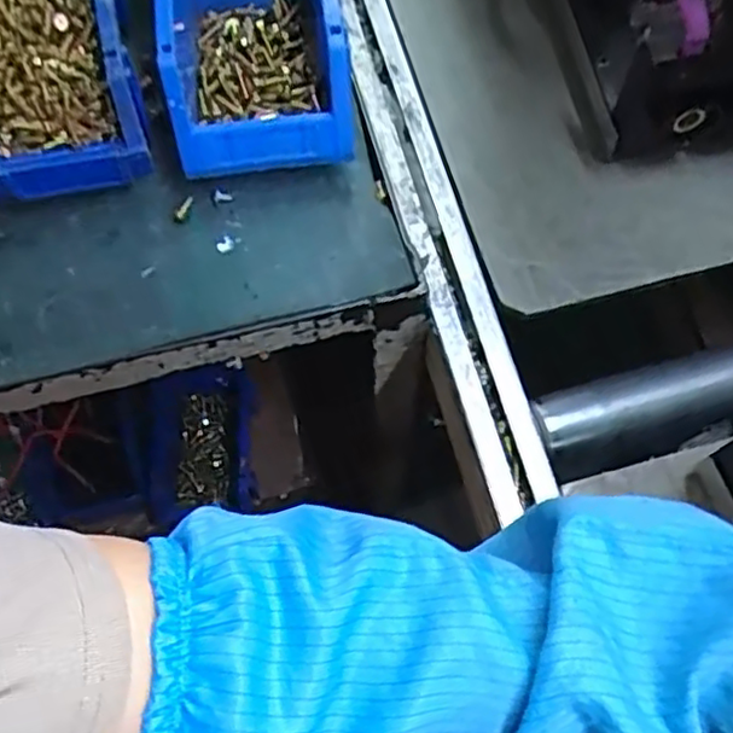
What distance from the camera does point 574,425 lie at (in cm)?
48.6

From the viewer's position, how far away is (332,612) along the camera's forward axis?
24.1 centimetres

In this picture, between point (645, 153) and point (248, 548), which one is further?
point (645, 153)

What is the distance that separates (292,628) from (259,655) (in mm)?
14

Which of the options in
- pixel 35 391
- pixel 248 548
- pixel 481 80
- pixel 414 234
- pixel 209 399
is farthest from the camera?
pixel 209 399

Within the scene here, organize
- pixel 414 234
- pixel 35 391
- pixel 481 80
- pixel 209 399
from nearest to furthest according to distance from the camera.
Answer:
pixel 35 391 < pixel 414 234 < pixel 481 80 < pixel 209 399

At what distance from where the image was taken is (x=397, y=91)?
56.1 centimetres

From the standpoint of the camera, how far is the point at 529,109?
57.1 cm

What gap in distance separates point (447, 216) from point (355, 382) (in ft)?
1.26

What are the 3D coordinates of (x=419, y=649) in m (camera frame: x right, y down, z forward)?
(0.018, 0.097, 0.249)

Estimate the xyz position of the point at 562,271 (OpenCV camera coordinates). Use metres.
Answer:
(0.130, -0.062, 0.504)

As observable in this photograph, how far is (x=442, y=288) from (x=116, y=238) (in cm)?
21.2

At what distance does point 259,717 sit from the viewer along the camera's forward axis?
0.23m

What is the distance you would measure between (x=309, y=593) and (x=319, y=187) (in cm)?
32.7

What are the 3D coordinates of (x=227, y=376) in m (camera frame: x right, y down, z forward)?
(-0.150, 0.013, 0.828)

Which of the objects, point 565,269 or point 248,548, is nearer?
point 248,548

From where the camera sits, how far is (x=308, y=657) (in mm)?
235

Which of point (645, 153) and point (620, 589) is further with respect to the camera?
point (645, 153)

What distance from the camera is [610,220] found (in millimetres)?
516

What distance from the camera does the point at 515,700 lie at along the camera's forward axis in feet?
0.81

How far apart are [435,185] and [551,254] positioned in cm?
9.3

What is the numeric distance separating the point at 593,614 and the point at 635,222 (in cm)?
33.8

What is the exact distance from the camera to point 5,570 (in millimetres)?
218
